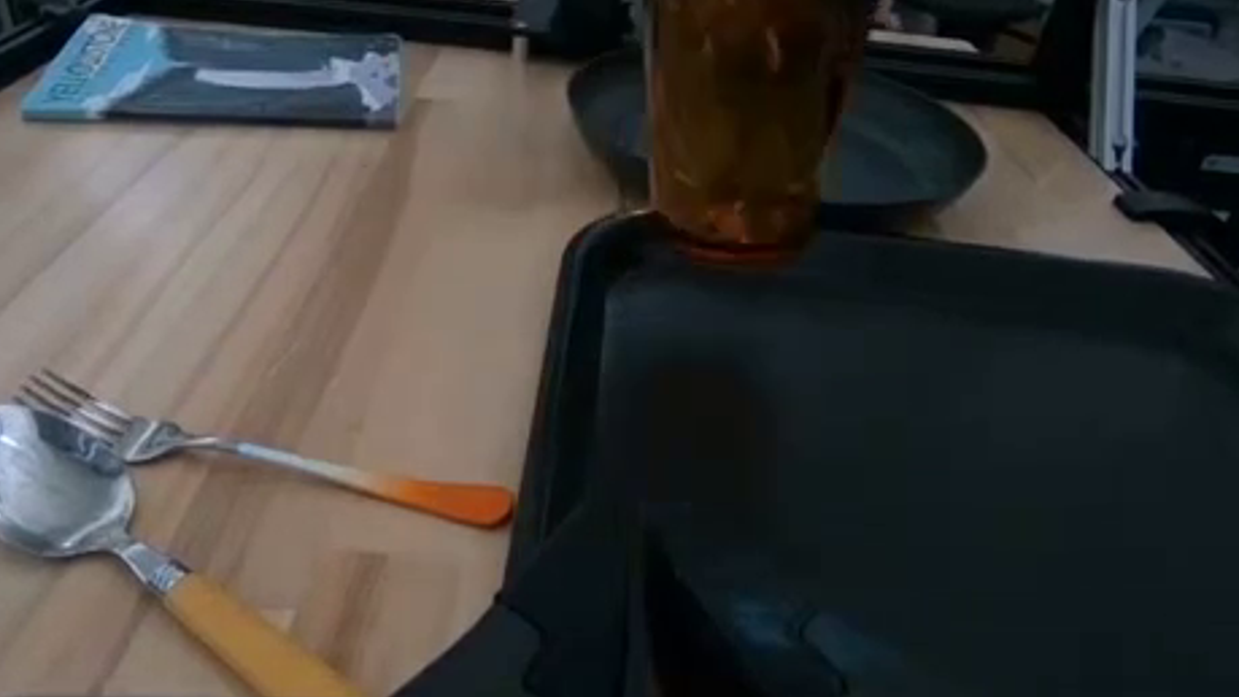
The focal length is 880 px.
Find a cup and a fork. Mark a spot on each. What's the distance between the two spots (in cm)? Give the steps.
Cup: pixel (757, 31), depth ≈ 28.6 cm
Fork: pixel (144, 439), depth ≈ 29.9 cm
Offset across the image ≈ 24.7 cm
Depth offset = 29.9 - 28.6 = 1.3 cm
Distance = √(offset across the image² + depth offset²) = √(24.7² + 1.3²) = 24.7 cm
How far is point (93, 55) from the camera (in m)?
0.557
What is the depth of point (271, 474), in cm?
29.7
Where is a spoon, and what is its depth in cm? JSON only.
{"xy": [49, 482], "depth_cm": 26.0}
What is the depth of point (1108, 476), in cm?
34.0
